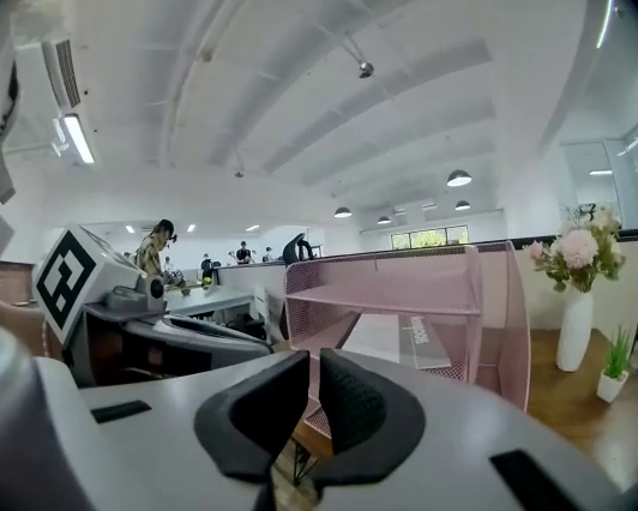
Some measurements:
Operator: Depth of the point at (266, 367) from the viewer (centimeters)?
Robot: Roughly 7.8 cm from the viewpoint.
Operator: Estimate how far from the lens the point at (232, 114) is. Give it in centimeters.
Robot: It's about 237.6 cm away.
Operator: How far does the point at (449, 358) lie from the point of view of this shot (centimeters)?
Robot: Looks like 16.3 cm.
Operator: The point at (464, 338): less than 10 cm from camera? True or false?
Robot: false
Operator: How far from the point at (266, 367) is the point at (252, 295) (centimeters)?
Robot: Straight line: 156.0 cm.
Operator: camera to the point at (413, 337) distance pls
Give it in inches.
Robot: Depth: 9.2 in.
